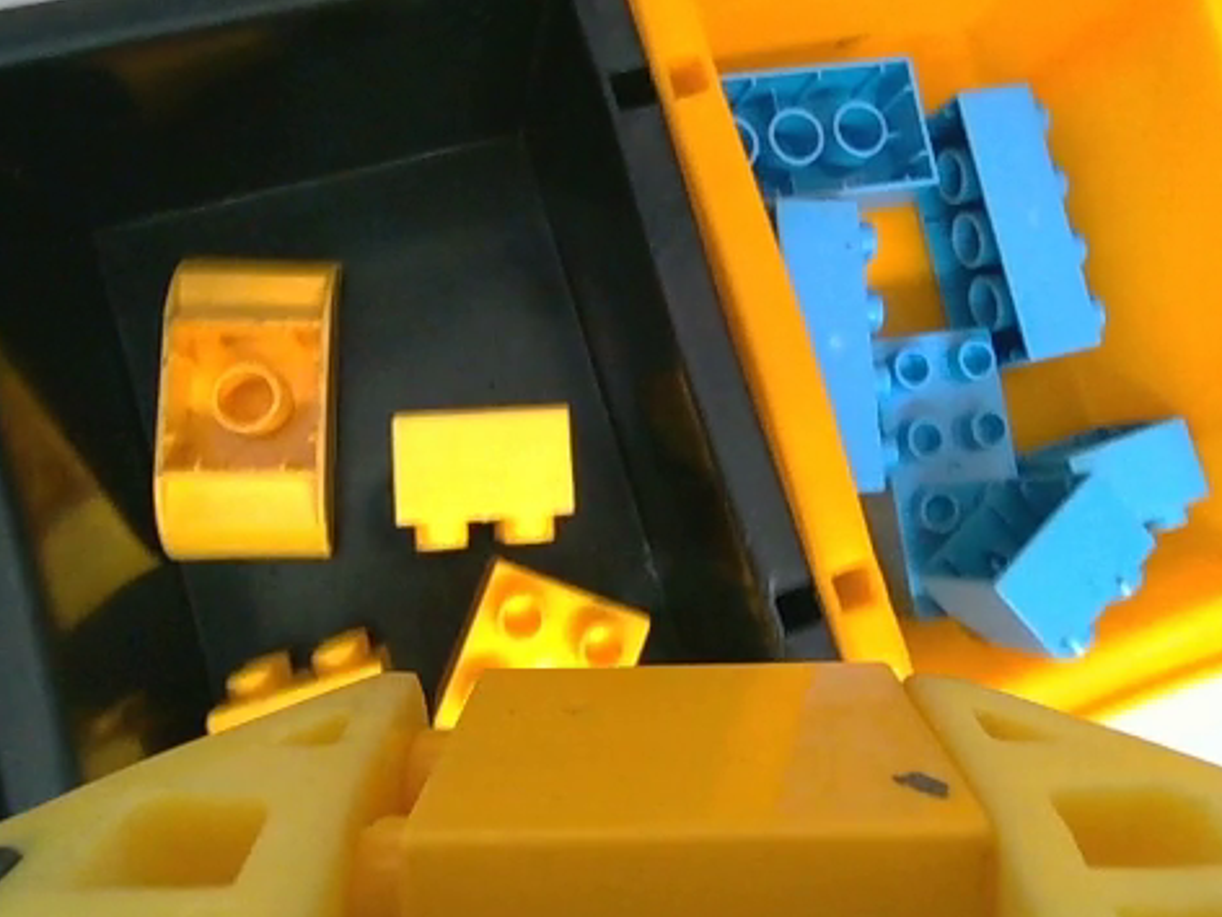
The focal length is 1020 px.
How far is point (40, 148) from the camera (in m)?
0.180
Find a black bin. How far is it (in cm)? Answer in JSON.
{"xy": [423, 112], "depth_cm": 21.6}
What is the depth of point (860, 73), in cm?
24.1
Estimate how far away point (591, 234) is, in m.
0.204
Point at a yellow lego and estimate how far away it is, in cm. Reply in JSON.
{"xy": [244, 420], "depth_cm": 20.3}
